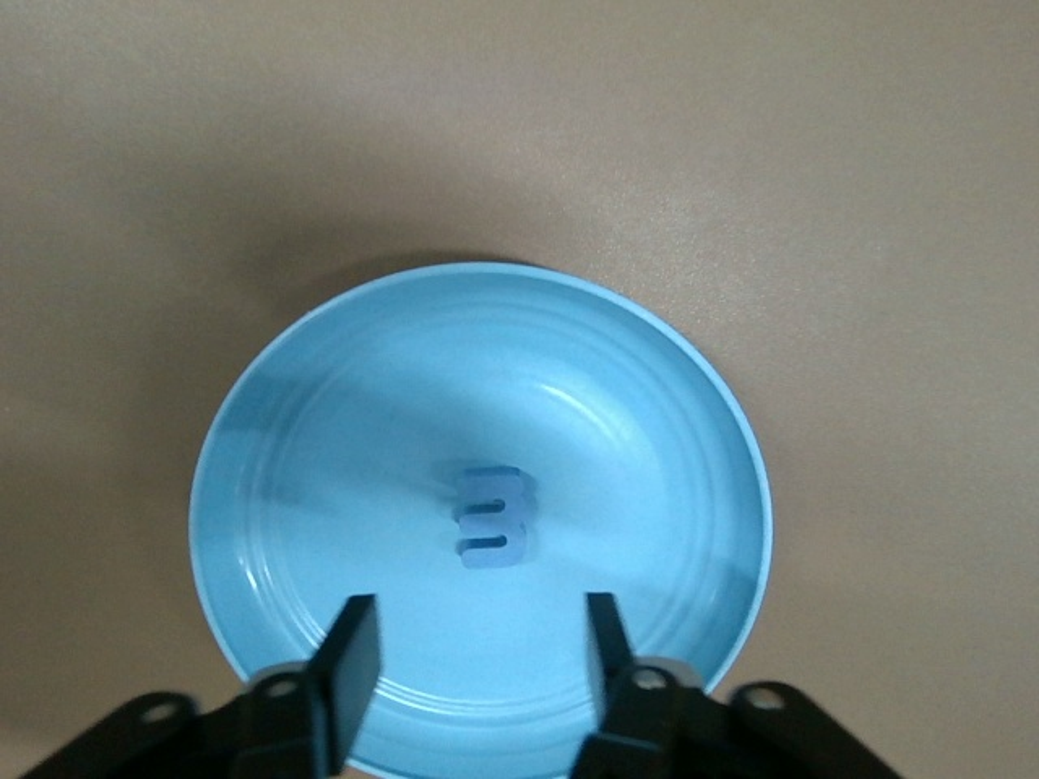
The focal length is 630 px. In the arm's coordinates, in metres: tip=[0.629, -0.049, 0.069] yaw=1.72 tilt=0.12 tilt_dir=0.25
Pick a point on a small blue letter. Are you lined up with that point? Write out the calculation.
Small blue letter: pixel (494, 520)
Where the gripper would land: (488, 518)
Offset right in the picture ≈ 0.002 m
Offset up in the picture ≈ -0.001 m
Picture right, in the arm's axes = (cos(yaw), sin(yaw)) = (cos(1.72), sin(1.72)) = (-0.149, 0.989)
Picture up, in the arm's axes = (-sin(yaw), cos(yaw)) = (-0.989, -0.149)
Move = offset right × picture right + offset up × picture up = 0.002 × (-0.149, 0.989) + (-0.001) × (-0.989, -0.149) = (0.001, 0.002) m
Goal = tip + move = (0.629, -0.049) + (0.001, 0.002) = (0.630, -0.047) m
Distance to move = √(0.001² + 0.002²) = 0.002 m
Lined up (within 0.02 m)? 0.002 < 0.02, so yes
